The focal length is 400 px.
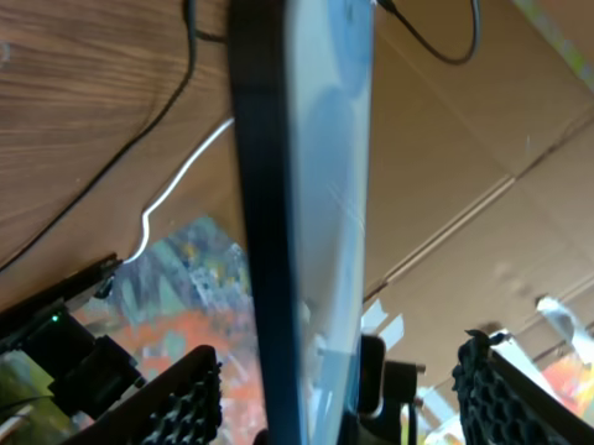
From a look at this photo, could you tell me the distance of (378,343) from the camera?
23.0cm

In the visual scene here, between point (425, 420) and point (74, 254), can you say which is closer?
point (74, 254)

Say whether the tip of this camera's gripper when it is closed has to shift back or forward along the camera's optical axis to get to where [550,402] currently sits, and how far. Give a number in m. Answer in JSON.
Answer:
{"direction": "back", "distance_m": 0.028}

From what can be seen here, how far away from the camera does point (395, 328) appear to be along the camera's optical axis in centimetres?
102.2

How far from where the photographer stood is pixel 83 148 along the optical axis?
33.4cm

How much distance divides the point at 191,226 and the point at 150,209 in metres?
0.518

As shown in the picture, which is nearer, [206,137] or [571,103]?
[206,137]

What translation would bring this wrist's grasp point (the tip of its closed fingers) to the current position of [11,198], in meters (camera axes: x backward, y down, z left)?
(-0.219, -0.052, 0.218)

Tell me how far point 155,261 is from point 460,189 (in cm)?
84.4

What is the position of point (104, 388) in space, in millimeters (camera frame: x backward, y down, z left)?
(-481, 193, 222)

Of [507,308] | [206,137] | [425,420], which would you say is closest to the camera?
[206,137]

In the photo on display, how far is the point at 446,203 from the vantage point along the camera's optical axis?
35.15 inches

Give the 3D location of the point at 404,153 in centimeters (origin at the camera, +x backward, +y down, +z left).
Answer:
(-88.7, -15.4, -24.1)

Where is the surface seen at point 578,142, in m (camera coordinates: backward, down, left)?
(-0.782, -0.165, -0.581)

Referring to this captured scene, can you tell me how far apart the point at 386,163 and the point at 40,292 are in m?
0.684

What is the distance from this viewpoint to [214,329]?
3.901ft

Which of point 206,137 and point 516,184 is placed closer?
point 206,137

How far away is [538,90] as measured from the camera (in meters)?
0.777

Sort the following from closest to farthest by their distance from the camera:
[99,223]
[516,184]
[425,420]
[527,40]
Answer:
[99,223], [527,40], [516,184], [425,420]

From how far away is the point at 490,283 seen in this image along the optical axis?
92.0 centimetres

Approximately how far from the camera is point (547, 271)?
0.875 m

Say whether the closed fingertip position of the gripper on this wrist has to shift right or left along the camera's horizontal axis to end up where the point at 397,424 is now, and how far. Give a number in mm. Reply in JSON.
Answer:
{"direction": "right", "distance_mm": 49}

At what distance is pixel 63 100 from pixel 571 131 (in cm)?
88.4

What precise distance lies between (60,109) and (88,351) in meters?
0.334

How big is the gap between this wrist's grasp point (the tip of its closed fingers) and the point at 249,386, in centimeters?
122.2

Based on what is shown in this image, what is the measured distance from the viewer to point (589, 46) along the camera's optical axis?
66.6 cm

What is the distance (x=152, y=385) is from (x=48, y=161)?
11.67 inches
